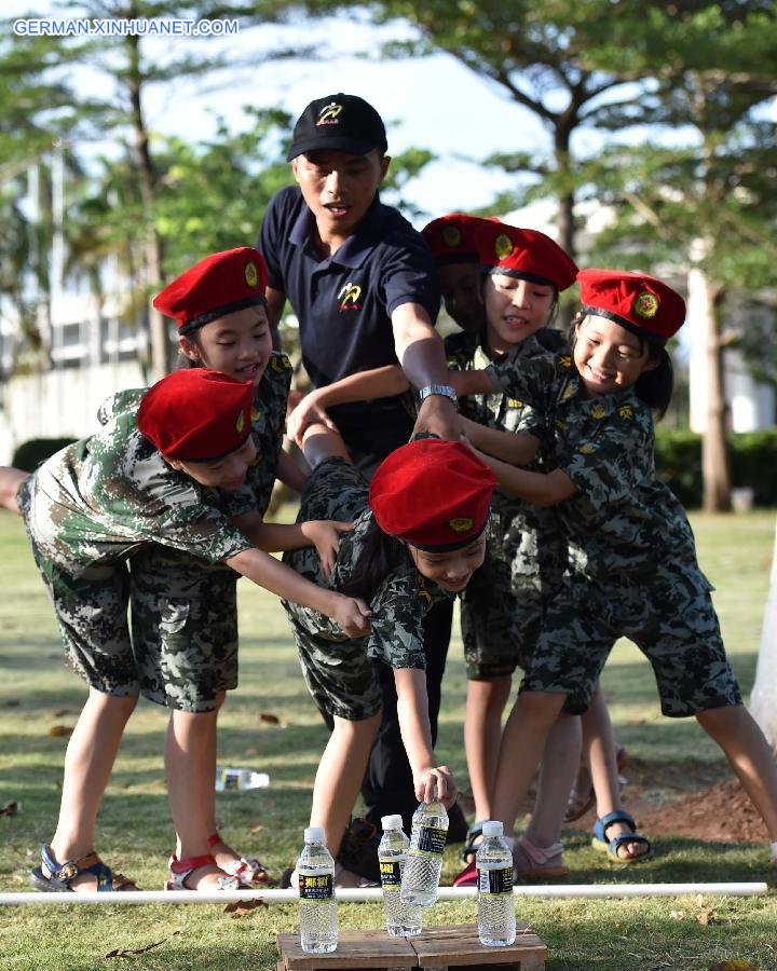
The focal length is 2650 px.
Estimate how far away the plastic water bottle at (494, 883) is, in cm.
628.3
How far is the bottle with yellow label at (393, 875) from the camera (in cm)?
670.1
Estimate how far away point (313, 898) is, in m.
6.345
